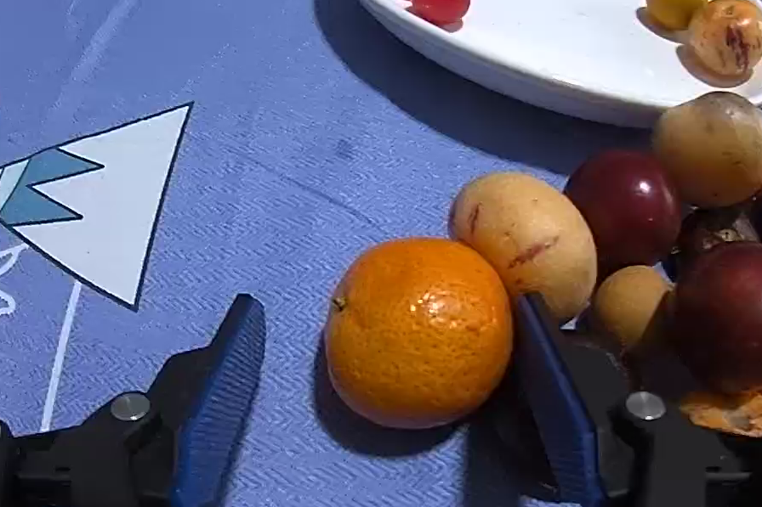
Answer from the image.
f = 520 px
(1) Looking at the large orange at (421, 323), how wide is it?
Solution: 4.2 centimeters
